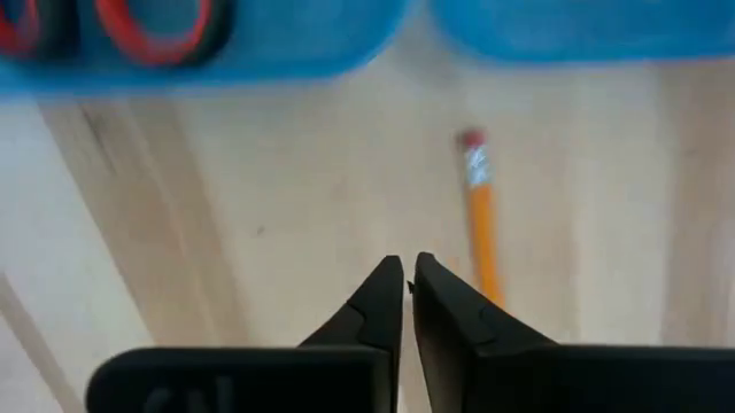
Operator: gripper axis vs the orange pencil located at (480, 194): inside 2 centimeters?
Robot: No.
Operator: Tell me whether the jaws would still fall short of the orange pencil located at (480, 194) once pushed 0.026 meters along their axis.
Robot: Yes.
